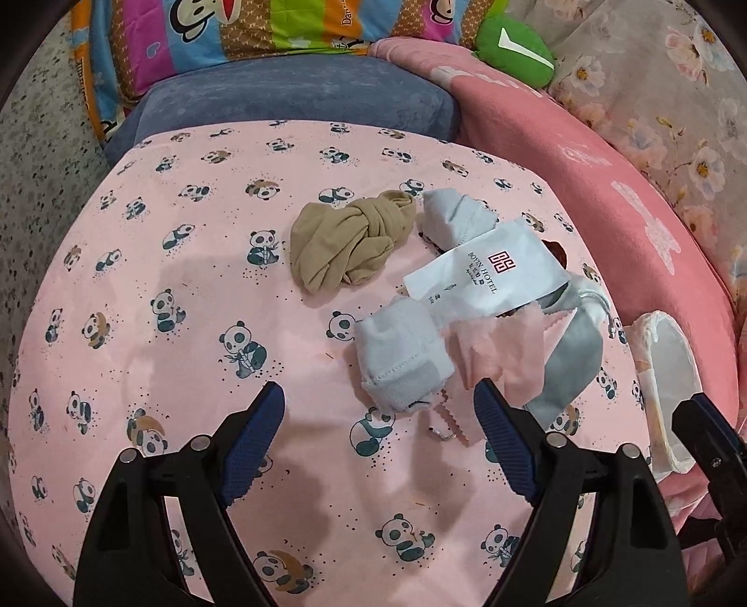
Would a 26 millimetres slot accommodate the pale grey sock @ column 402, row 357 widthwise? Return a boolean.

False

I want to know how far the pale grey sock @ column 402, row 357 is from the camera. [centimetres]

13.7 centimetres

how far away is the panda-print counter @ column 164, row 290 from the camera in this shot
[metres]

0.169 metres

